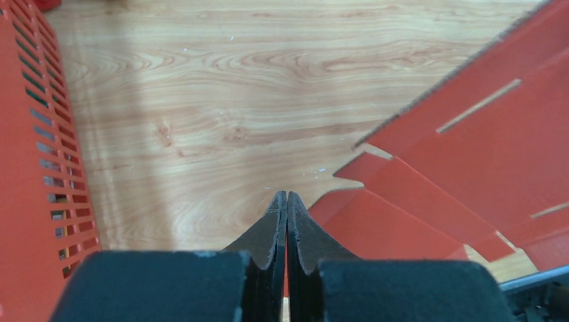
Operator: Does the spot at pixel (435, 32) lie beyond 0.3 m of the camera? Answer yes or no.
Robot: yes
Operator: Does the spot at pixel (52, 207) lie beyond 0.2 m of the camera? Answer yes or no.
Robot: yes
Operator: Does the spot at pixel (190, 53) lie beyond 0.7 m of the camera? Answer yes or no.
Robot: no
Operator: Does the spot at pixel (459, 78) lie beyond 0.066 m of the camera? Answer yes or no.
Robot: yes
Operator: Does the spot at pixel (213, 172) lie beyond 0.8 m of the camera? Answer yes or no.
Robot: no
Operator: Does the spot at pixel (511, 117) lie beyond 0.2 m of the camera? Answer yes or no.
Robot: no
